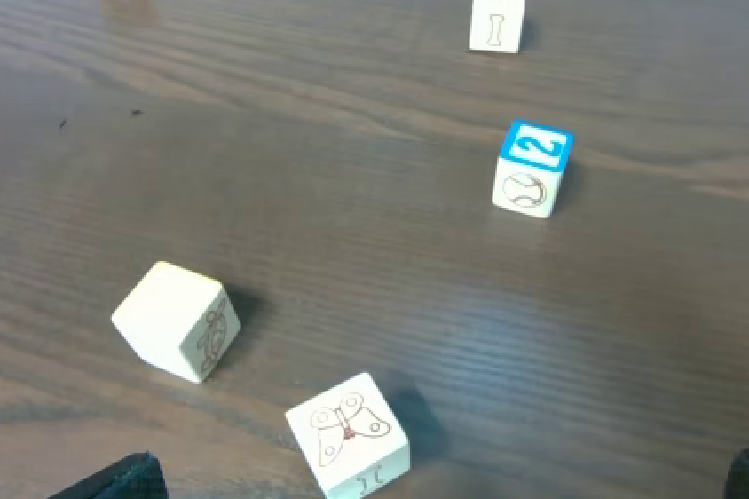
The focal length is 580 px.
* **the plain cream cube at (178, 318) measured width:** 4.0 centimeters
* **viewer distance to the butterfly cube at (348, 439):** 18.1 centimeters
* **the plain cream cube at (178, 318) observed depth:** 20.1 centimeters
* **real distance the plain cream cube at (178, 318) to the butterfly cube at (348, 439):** 7.6 centimeters
